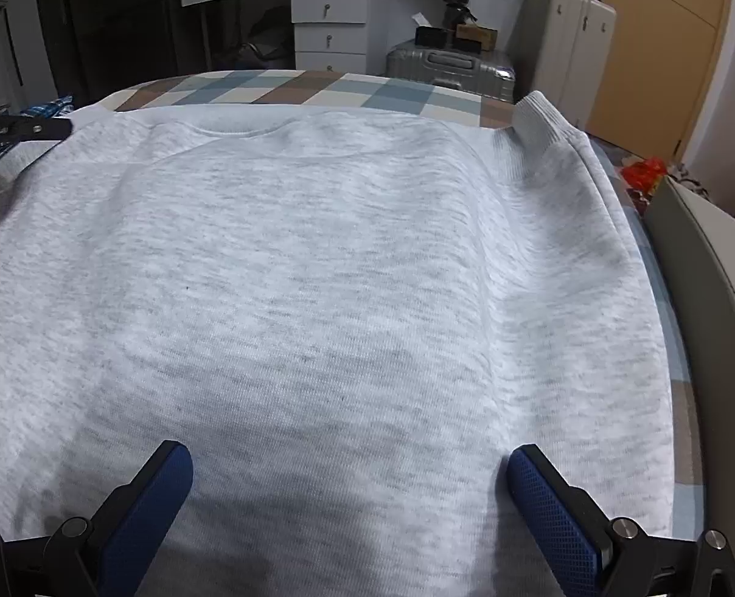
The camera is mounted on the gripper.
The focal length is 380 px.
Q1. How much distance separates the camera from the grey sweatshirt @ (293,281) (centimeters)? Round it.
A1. Somewhere near 14 centimeters.

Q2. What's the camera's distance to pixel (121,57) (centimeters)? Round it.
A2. About 151 centimeters.

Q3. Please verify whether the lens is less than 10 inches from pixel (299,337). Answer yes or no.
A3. Yes.

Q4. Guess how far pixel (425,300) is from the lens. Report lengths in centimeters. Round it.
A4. About 13 centimeters from the camera.

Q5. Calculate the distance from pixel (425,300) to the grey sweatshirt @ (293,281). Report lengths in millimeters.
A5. Just about 48 millimeters.

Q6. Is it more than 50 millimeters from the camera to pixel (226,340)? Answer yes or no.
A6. Yes.

